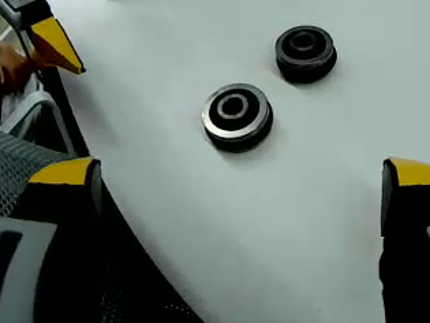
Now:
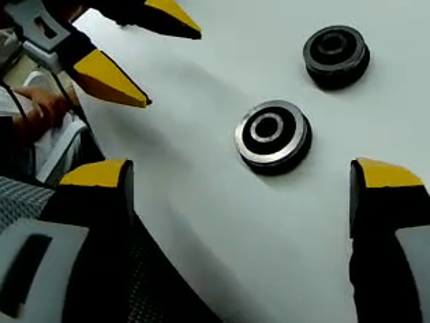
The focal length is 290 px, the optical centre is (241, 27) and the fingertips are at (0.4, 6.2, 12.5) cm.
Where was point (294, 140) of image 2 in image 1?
[256, 122]
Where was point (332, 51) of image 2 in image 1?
[302, 48]
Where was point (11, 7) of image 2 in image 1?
out of view
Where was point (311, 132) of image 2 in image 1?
[273, 116]
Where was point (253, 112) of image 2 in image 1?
[221, 91]
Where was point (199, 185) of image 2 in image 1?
[160, 150]
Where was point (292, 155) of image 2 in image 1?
[253, 134]
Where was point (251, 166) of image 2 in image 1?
[213, 139]
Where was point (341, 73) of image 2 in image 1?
[309, 68]
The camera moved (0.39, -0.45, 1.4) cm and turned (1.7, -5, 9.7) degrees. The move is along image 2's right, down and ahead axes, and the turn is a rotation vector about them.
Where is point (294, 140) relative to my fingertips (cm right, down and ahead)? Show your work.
Same point in image 1: (256, 122)
Lens distortion: too large to triangulate
Depth ≈ 14.3 cm
Right of the camera ≈ 2.8 cm
Down from the camera ≈ 6.0 cm
Offset = (right, down, depth) - fingertips = (2.8, 6.0, 14.3) - (0.4, 6.2, 12.5) = (2.4, -0.2, 1.8) cm
Is that point where the fingertips would close? no
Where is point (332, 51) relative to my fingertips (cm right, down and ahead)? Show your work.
Same point in image 1: (302, 48)
Lens distortion: small
Without the rotation = (302, 48) rotated by (-1.7, 5, -9.7) degrees = (333, 44)
Parallax in y = 44 - 51 = -7 px, too small to triangulate
Depth ≈ 17.9 cm
Right of the camera ≈ 5.8 cm
Down from the camera ≈ 1.5 cm
Offset = (right, down, depth) - fingertips = (5.8, 1.5, 17.9) - (0.4, 6.2, 12.5) = (5.4, -4.7, 5.4) cm
Is that point where the fingertips would close? no
